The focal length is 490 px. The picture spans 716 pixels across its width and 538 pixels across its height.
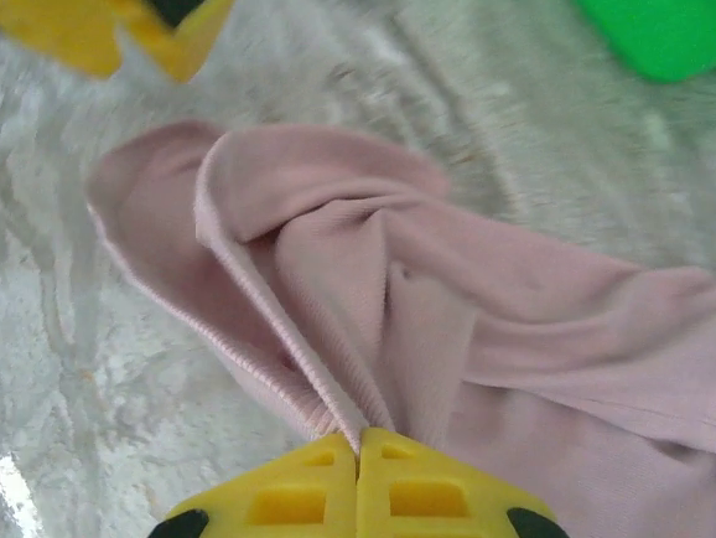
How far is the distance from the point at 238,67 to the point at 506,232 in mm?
181

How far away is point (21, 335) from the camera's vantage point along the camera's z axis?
20.8cm

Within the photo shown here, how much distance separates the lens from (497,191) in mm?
288

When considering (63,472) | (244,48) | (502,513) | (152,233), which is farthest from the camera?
(244,48)

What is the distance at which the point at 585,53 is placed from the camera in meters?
0.348

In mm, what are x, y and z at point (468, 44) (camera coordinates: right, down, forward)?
(75, -152, 328)

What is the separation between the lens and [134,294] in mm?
225

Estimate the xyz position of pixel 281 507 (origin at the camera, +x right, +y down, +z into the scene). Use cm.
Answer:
(-1.2, 3.6, 7.2)

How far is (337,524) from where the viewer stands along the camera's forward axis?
0.198ft

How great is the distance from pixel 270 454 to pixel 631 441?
174 mm

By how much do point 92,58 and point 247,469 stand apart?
0.583 feet

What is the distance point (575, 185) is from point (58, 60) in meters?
0.277

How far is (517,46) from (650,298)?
192mm

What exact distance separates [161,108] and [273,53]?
76 mm

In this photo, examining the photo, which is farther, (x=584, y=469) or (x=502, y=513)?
(x=584, y=469)

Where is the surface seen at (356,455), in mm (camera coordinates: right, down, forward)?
(0, 31, 81)

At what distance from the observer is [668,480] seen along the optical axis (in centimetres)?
23.2

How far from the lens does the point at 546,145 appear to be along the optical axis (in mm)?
309

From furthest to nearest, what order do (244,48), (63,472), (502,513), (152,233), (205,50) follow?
(244,48)
(152,233)
(63,472)
(205,50)
(502,513)

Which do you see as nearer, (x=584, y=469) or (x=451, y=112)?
(x=584, y=469)

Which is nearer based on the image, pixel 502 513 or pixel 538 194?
pixel 502 513

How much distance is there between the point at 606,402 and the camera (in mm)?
235

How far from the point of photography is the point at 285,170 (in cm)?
23.8
